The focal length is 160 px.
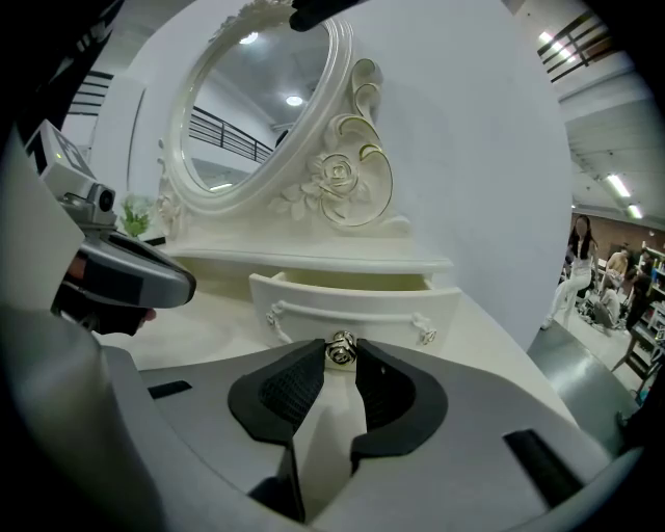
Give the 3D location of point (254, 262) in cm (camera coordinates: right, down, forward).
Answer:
(-8.5, -0.2, 15.1)

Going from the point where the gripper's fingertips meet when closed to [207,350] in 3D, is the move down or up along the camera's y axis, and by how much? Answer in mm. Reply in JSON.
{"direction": "down", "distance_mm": 47}

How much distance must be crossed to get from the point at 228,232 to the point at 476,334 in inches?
17.44

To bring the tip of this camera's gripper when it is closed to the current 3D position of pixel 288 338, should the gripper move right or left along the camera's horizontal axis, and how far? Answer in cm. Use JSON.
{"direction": "left", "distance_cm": 3.3}

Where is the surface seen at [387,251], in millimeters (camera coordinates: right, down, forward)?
(52, -13, 158)

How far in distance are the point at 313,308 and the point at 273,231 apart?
20.5 centimetres

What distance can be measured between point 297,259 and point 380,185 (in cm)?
16.5

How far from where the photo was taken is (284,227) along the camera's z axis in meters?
0.262

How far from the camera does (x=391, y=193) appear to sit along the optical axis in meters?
0.208

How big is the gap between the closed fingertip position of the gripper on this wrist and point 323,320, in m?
0.013

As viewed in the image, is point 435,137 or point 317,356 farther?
point 435,137

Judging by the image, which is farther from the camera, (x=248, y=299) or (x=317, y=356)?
(x=248, y=299)

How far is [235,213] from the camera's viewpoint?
0.259 metres

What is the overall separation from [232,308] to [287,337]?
0.156 metres

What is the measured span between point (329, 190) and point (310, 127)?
107mm

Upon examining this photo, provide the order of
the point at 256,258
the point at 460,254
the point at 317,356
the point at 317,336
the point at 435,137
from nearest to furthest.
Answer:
the point at 317,356, the point at 317,336, the point at 256,258, the point at 435,137, the point at 460,254

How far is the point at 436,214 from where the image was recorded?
22.8cm

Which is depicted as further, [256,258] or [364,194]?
[364,194]

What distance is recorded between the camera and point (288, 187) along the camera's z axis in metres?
0.239

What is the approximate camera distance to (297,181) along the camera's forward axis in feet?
0.769

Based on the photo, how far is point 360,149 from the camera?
0.661 feet

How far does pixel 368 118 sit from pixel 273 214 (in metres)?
0.218

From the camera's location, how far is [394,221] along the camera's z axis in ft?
0.733

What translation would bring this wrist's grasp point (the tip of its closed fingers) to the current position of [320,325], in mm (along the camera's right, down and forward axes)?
(-5, -8, 5)

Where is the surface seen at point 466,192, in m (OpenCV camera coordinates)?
(0.220, -0.121, 0.208)

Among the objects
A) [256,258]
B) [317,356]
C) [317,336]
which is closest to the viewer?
[317,356]

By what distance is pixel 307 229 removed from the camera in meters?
0.254
